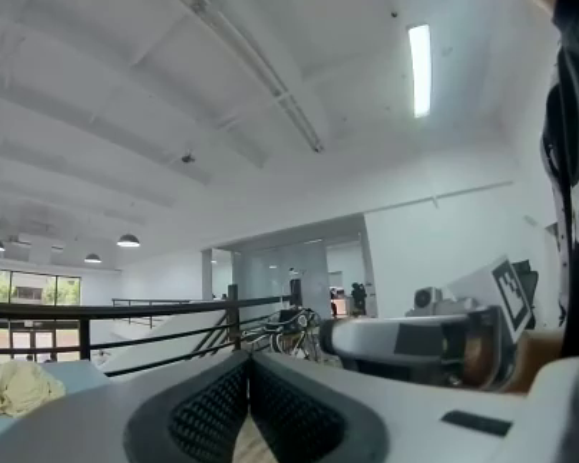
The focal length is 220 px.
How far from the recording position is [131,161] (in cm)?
375.6

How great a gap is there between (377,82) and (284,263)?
189.66 inches

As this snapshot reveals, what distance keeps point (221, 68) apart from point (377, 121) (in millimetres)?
2736

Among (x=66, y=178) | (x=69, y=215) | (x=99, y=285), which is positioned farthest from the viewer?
(x=99, y=285)

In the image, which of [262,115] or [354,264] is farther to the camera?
[354,264]

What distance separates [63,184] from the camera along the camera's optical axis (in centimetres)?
349.5

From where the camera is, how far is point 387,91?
299.8cm

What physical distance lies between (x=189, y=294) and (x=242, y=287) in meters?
1.827

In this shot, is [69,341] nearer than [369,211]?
No

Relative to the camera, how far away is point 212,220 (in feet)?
16.802

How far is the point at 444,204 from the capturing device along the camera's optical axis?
3.171 meters

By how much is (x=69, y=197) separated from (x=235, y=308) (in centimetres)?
580.1

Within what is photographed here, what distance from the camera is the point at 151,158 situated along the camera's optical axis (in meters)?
3.703

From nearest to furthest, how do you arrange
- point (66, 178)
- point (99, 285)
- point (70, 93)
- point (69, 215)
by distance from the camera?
point (70, 93), point (66, 178), point (69, 215), point (99, 285)

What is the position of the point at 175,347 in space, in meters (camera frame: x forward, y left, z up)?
(2.897, 1.804, -1.900)

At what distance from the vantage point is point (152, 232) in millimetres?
6134

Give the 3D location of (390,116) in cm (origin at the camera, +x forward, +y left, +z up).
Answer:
(354.0, -181.2, 200.4)

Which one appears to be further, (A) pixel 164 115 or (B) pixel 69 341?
(B) pixel 69 341

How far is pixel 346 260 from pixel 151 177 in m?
5.481

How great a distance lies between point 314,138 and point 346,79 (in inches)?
45.55

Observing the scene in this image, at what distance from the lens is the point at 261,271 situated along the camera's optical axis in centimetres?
647.8

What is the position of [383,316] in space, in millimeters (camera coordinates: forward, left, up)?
(3288, -1544, -1326)

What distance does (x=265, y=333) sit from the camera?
1.852m
